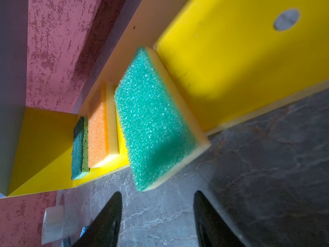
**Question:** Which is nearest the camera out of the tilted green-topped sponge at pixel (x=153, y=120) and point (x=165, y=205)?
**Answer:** the tilted green-topped sponge at pixel (x=153, y=120)

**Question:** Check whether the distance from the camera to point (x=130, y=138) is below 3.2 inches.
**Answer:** nope

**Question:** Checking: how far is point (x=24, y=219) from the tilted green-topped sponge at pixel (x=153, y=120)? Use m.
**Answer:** ~0.779 meters

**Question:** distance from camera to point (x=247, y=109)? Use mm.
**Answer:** ~83 millimeters

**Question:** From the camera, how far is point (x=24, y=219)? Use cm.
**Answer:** ~52.6 centimeters

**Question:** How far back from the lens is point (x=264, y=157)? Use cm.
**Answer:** ~8.5 centimeters

